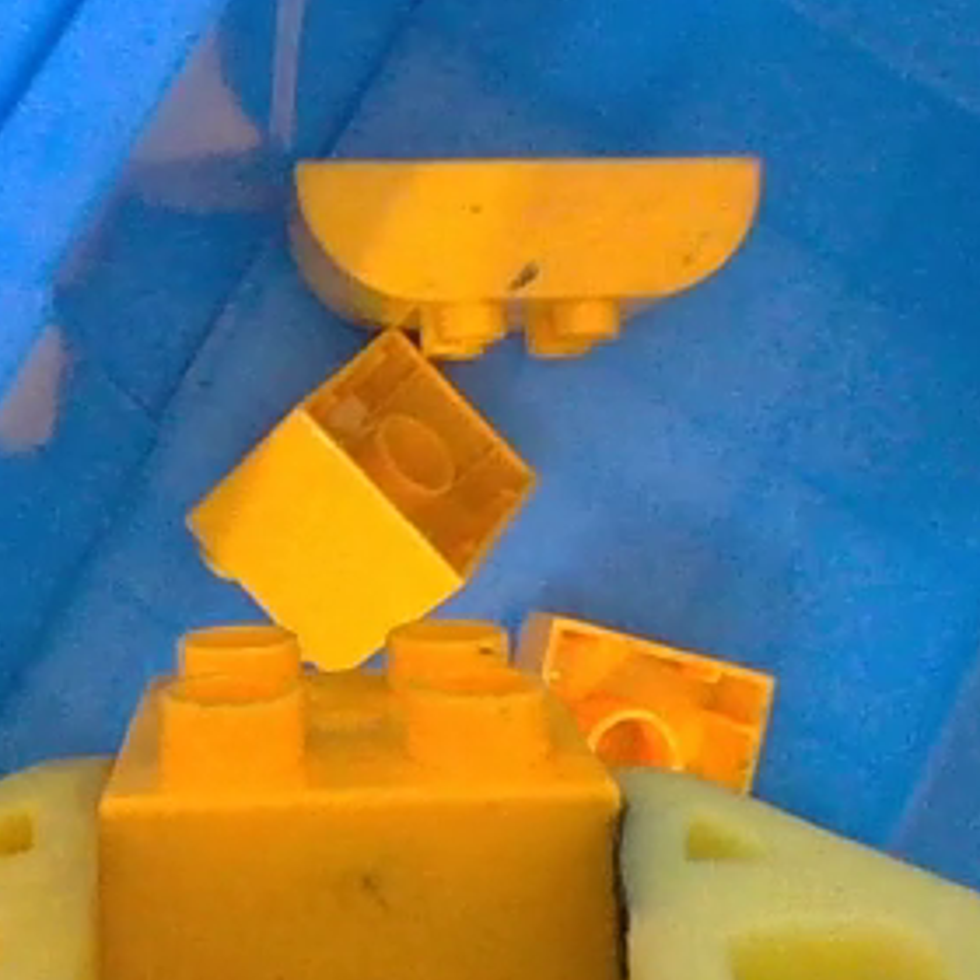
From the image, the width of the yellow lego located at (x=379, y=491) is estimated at 4.1 centimeters.
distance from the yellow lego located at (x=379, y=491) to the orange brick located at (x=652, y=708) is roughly 5.1 centimeters
